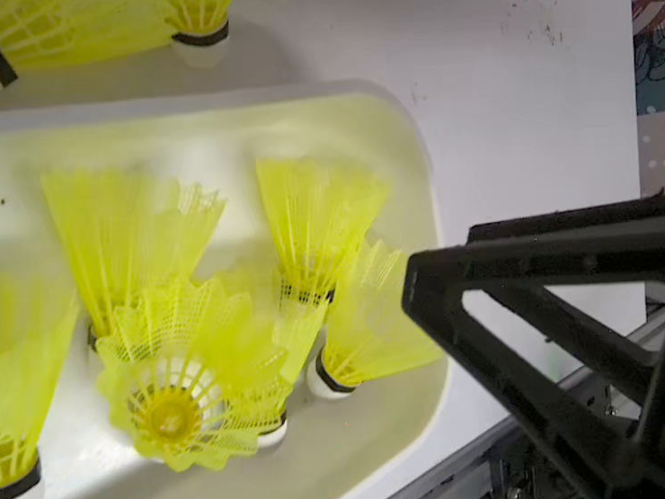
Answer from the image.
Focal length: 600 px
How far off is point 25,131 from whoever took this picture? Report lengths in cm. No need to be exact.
17 centimeters

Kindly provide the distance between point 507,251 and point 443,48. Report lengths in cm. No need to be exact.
29 centimeters

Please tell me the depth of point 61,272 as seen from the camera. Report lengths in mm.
231 millimeters

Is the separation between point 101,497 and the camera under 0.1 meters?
Nope

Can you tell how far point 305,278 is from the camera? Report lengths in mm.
286 millimeters

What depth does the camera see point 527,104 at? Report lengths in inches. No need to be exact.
19 inches

